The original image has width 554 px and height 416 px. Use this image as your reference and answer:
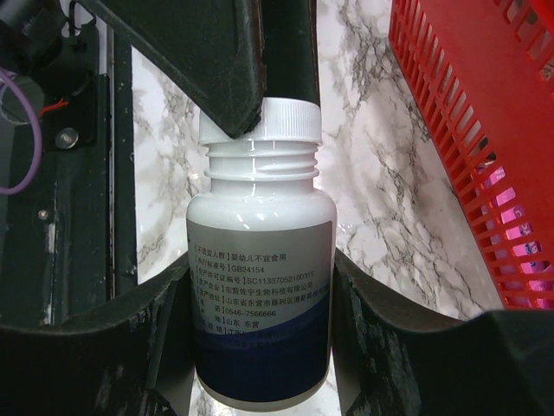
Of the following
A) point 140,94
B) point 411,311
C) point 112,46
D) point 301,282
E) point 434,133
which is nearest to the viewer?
point 411,311

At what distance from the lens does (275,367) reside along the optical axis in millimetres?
103

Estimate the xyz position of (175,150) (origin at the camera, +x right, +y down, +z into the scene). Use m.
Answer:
(-0.129, -0.074, 0.422)

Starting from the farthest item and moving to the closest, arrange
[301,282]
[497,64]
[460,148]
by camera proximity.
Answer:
[460,148]
[497,64]
[301,282]

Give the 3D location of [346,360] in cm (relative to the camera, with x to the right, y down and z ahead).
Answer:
(2.0, 4.5, 10.2)

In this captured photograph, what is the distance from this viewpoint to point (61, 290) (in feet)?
1.240

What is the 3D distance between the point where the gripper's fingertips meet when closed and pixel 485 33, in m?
0.229

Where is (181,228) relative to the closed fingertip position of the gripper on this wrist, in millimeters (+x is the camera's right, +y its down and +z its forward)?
(-106, 2, 241)

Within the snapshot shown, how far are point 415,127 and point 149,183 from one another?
32.7 centimetres

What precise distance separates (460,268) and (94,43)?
553 mm

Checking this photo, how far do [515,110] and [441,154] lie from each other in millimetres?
143

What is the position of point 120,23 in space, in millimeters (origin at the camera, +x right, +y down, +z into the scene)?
(-43, -50, 91)

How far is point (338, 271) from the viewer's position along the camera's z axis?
0.114 metres

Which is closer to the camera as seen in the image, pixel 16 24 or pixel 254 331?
pixel 254 331

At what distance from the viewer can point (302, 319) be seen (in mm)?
102

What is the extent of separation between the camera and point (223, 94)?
0.290 feet

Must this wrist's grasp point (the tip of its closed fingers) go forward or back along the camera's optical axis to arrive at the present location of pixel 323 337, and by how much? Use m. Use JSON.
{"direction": "back", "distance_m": 0.037}

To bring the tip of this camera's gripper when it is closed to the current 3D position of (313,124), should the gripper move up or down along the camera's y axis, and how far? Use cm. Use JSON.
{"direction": "up", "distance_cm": 4.5}

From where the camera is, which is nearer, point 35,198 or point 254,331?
point 254,331

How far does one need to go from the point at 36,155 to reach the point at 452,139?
48.0 cm

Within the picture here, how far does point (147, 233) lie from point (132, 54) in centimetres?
27.0

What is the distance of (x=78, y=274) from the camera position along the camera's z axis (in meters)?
0.383

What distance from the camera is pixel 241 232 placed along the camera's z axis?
9.3 cm

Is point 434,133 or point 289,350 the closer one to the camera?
point 289,350

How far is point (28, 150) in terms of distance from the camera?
43.6 centimetres

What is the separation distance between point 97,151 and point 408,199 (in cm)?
38.5

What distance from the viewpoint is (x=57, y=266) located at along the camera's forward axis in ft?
1.268
